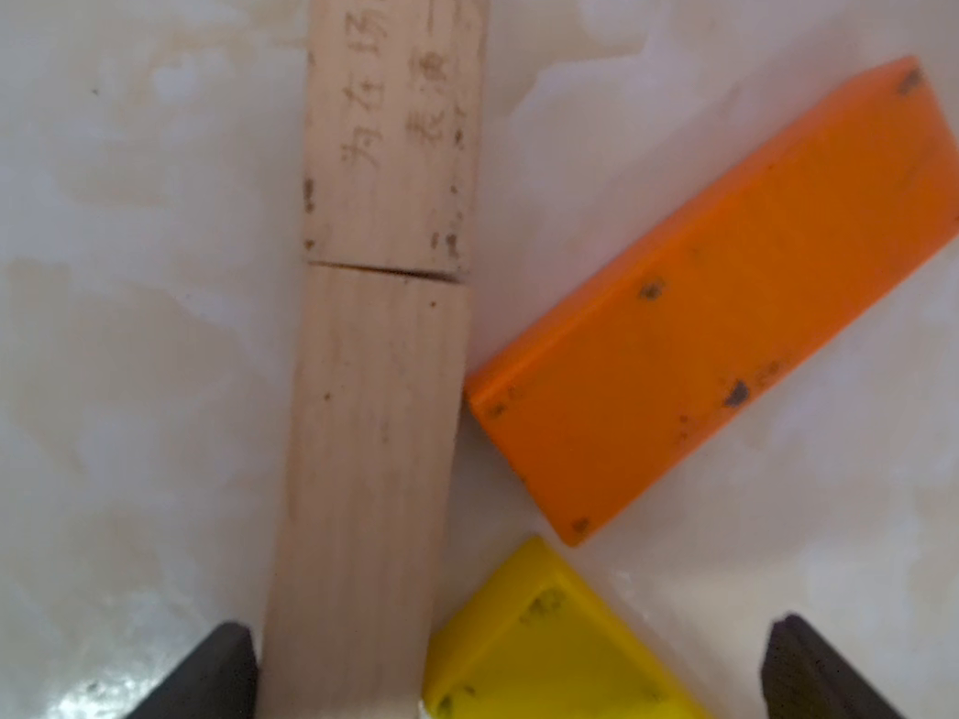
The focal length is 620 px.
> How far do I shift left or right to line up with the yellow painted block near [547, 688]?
Best guess: 0.7 cm right.
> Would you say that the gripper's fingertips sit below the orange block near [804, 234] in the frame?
Yes.
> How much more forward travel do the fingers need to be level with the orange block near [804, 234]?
About 3.2 cm.
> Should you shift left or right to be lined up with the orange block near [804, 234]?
My answer: right.
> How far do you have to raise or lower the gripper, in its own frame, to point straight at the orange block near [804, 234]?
It's 5.3 cm up.
